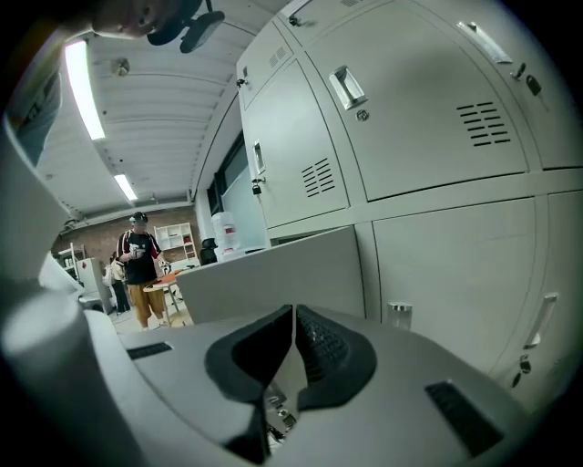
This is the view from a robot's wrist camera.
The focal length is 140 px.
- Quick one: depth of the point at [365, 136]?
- The camera is 17.2 cm from the point at [365, 136].
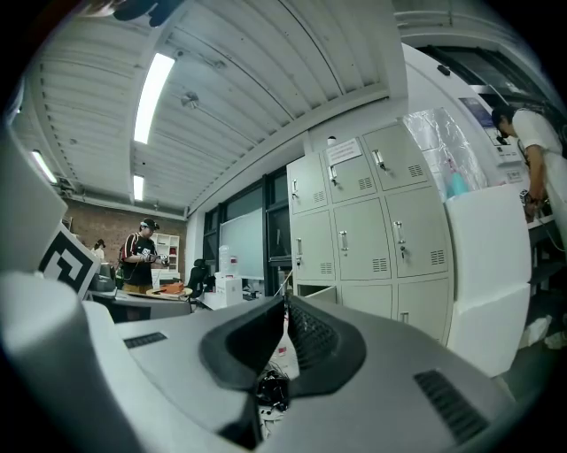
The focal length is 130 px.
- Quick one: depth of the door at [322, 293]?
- The camera is 60.3 cm from the door at [322, 293].
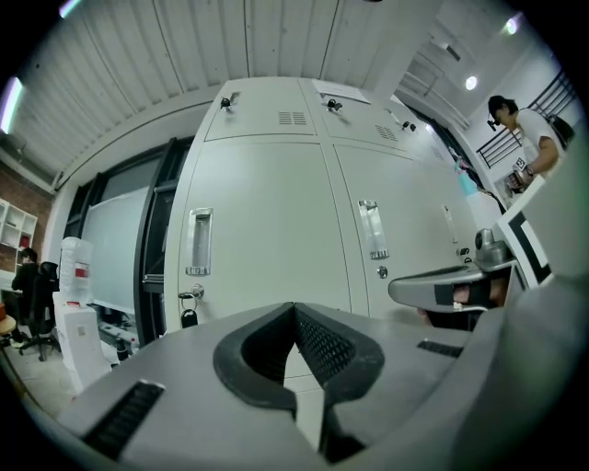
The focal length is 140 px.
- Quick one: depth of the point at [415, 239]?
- The camera is 22.8 cm from the point at [415, 239].
